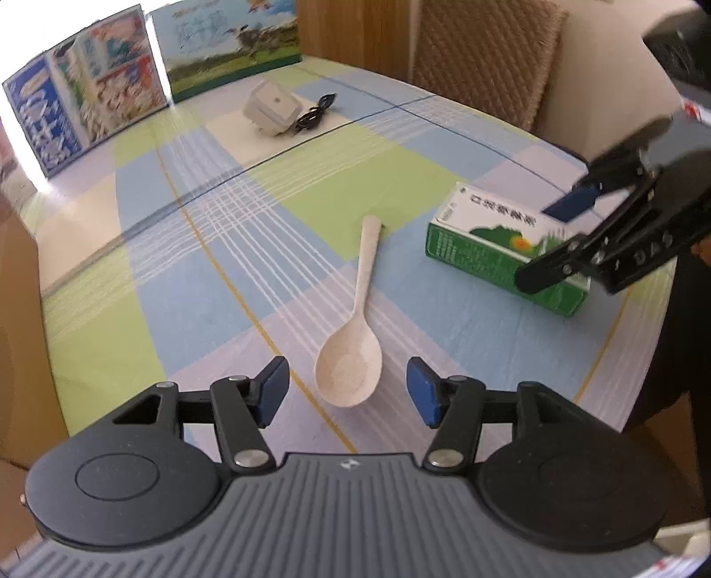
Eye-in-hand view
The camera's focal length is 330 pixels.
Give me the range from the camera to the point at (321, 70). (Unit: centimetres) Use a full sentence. The distance between the lens and the point at (321, 70) is 52.0cm.
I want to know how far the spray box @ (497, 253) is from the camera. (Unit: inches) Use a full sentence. In camera coordinates, the spray box @ (497, 253) has a depth of 7.5in.
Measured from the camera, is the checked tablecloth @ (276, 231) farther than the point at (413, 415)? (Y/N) Y
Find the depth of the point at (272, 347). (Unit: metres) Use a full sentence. In camera coordinates, the point at (272, 347) has a depth of 0.192m.
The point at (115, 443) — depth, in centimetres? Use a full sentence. From where the picture was taken, the point at (115, 443) is about 5.3cm away.
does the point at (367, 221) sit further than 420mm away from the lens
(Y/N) N
